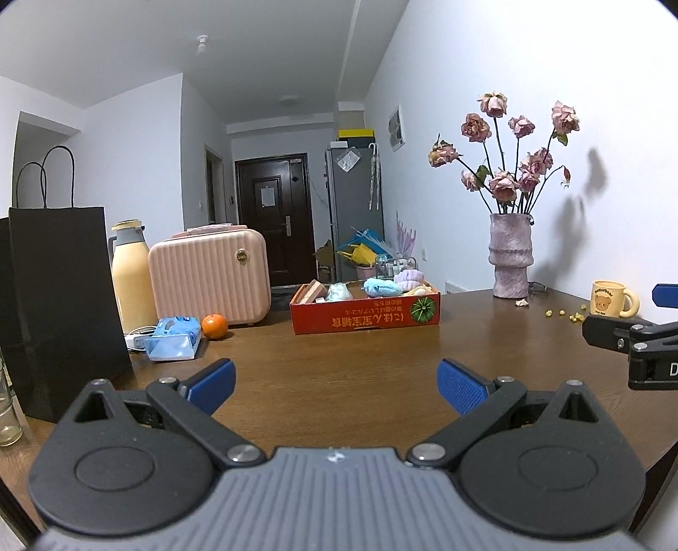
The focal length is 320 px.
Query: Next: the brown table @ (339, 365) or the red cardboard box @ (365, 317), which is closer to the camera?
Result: The brown table.
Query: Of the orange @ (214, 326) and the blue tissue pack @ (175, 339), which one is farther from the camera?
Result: The orange.
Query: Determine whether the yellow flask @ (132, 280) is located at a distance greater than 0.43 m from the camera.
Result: Yes.
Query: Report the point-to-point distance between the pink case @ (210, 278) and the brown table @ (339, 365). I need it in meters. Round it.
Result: 0.4 m.
